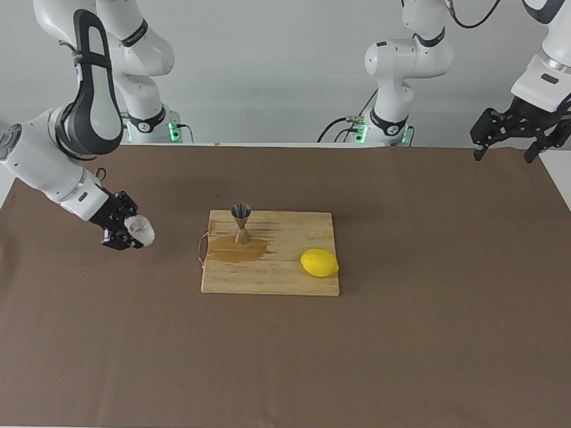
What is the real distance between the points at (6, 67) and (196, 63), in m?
0.809
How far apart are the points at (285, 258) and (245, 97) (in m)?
1.096
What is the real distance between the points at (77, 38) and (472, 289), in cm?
100.7
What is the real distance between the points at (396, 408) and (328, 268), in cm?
31.7
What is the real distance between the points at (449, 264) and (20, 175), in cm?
96.8
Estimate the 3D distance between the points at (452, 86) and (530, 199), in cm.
89.9
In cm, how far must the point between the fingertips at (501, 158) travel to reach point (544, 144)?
6.9
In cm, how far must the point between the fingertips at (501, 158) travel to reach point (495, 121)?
11.4
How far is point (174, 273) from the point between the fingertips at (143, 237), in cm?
12.0
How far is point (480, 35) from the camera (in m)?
1.621
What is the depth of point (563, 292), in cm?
96.9
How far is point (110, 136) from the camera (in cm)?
71.0
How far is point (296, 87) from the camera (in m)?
1.815
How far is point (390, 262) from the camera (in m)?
1.009
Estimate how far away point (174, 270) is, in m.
0.989
